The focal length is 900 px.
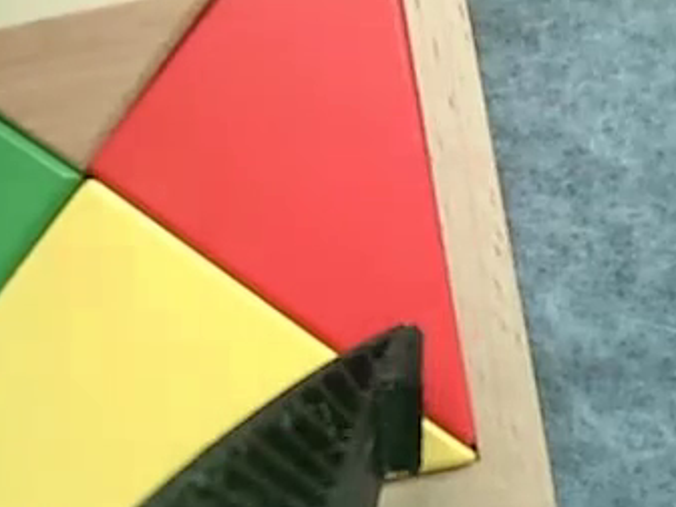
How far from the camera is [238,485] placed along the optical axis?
97 mm

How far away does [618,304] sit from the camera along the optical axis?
0.136m

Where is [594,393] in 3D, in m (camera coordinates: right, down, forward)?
(0.039, 0.021, 0.136)

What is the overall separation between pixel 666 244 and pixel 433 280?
0.038 meters

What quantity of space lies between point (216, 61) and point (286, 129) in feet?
0.049

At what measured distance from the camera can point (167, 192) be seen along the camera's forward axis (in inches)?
5.45

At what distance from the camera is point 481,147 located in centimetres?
13.2

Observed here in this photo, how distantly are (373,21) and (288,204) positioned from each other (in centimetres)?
3.0

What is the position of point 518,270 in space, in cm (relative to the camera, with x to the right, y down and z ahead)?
(2.8, 0.3, 13.9)

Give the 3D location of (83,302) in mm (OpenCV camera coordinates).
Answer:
(-36, 7, 139)

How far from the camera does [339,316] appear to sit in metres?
0.133

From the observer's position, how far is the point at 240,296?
13.5 centimetres

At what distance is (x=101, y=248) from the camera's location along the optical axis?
0.139 metres

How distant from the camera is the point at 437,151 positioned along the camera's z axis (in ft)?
0.435

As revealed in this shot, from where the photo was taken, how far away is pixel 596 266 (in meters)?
0.137

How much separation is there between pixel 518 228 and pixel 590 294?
0.60 inches

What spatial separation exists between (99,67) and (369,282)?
0.170 ft
